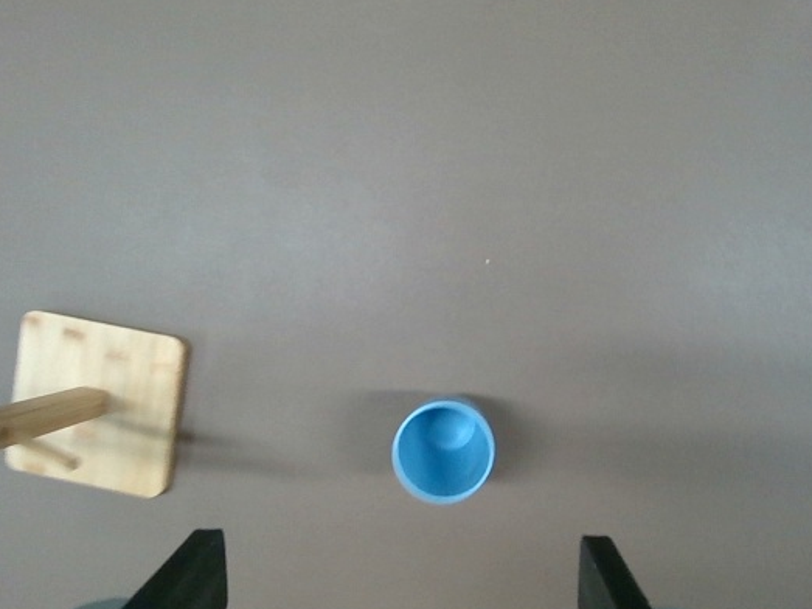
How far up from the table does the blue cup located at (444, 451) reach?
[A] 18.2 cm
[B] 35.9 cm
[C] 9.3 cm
[C] 9.3 cm
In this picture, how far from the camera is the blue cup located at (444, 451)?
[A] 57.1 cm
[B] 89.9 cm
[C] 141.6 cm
[A] 57.1 cm
